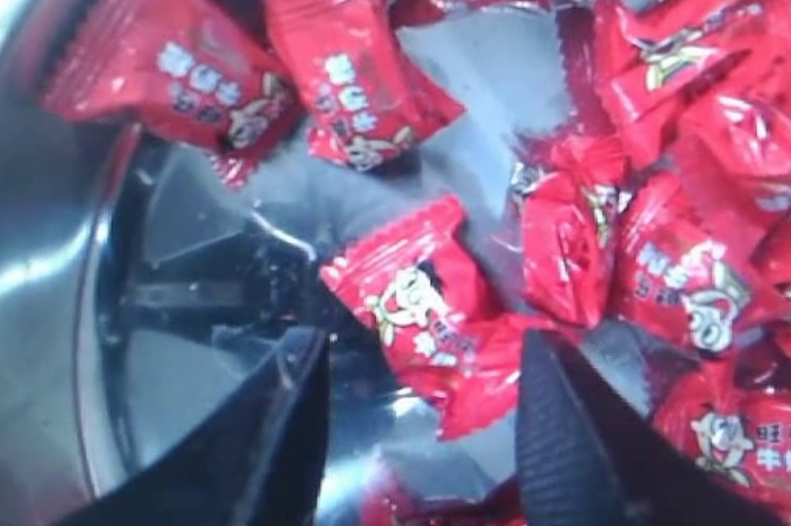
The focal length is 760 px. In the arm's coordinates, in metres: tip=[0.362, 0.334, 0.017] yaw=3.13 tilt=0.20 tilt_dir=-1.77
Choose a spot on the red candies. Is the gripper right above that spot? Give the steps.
Red candies: pixel (412, 307)
Going straight down, the gripper lands at: (425, 343)
Error right in the image ≈ -0.002 m
Error up in the image ≈ 0.006 m
Image right, in the arm's axes = (cos(yaw), sin(yaw)) = (cos(3.13), sin(3.13)) = (-1.000, 0.012)
Image up, in the arm's axes = (-sin(yaw), cos(yaw)) = (-0.012, -1.000)
Move = error right * image right + error up * image up = -0.002 * (-1.000, 0.012) + 0.006 * (-0.012, -1.000) = (0.002, -0.006) m
New position = tip + move = (0.362, 0.334) + (0.002, -0.006) = (0.364, 0.328) m
Length of the move = sqrt(0.002^2 + (-0.006)^2) = 0.006 m
Lined up (within 0.02 m)? 0.006 < 0.02, so yes
